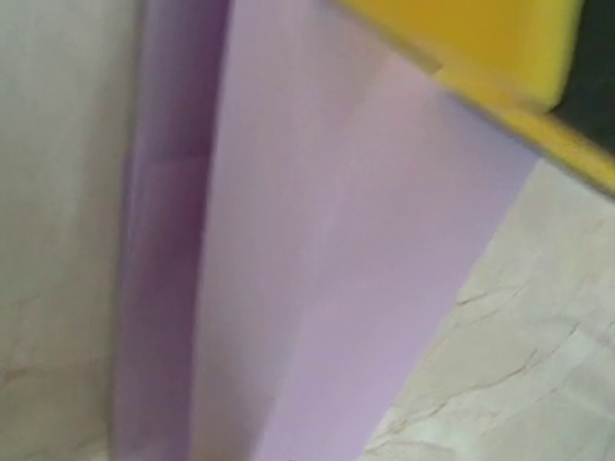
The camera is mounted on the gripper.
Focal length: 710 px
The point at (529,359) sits 18.5 centimeters from the camera.
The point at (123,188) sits 9.2 centimeters from the camera.
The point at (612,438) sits 24.7 centimeters from the camera.
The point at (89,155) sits 8.7 centimeters from the camera.
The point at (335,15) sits 10.8 centimeters from the camera.
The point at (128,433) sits 10.3 centimeters from the camera.
